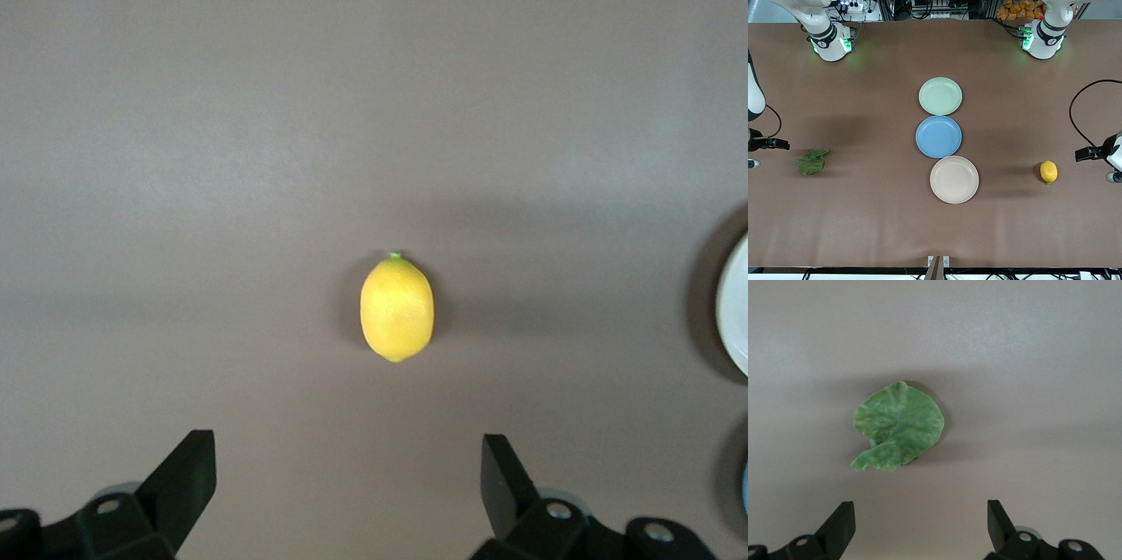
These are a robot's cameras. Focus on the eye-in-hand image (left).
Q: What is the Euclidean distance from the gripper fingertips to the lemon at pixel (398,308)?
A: about 0.205 m
